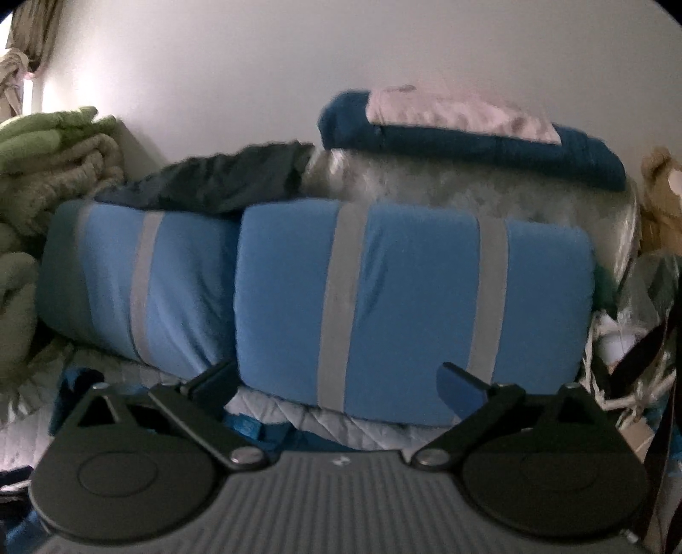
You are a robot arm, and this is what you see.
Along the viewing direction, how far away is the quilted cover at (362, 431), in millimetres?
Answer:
It's 476 millimetres away.
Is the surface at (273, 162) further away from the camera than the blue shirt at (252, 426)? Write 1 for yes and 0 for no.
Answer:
1
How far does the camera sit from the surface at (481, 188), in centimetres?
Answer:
Approximately 48.0 centimetres.
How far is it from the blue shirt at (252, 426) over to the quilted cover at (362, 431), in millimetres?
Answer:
Straight line: 178 millimetres.
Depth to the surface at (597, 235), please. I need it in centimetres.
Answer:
It's 43.8 centimetres away.
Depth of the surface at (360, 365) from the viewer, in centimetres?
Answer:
I'd say 46.5 centimetres.
